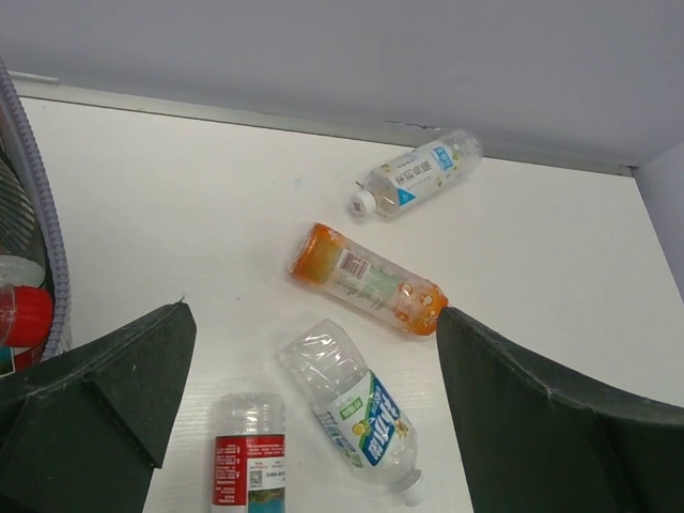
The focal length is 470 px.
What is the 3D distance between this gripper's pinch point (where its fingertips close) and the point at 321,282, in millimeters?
344

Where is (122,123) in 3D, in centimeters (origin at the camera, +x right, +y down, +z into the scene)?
(-25.0, -15.1, 51.9)

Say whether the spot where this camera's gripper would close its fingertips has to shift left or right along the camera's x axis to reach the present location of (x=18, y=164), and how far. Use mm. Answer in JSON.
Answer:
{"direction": "left", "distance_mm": 141}

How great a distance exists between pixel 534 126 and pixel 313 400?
55.2cm

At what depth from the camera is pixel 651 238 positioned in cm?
81.2

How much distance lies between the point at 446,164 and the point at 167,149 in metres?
0.343

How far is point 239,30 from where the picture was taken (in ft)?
1.637

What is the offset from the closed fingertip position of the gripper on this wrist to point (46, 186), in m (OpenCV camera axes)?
(-0.104, -0.045, 0.025)

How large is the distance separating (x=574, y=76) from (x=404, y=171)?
0.941ft

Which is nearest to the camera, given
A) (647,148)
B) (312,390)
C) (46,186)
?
(46,186)

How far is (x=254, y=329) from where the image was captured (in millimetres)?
488

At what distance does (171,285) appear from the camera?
47.1 cm

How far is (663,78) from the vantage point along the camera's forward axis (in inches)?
26.24

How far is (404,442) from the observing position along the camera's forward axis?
0.438 meters

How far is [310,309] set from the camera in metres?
0.521

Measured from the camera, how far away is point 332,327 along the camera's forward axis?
456mm

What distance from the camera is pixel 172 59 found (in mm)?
520

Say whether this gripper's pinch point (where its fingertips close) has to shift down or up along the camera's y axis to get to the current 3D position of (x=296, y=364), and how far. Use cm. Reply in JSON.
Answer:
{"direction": "down", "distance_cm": 8.5}

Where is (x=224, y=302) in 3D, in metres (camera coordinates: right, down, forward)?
(-0.124, 0.049, 0.486)

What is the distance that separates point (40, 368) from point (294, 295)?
0.430 meters

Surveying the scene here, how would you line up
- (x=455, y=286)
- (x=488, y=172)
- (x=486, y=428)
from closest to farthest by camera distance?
(x=486, y=428), (x=455, y=286), (x=488, y=172)

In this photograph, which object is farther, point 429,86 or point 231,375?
point 429,86

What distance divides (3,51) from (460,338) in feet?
1.892

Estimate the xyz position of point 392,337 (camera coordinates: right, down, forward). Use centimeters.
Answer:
(5.9, 9.5, 54.7)

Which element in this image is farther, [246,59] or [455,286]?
[455,286]

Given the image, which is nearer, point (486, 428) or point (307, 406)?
point (486, 428)

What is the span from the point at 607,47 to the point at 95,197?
0.639 meters
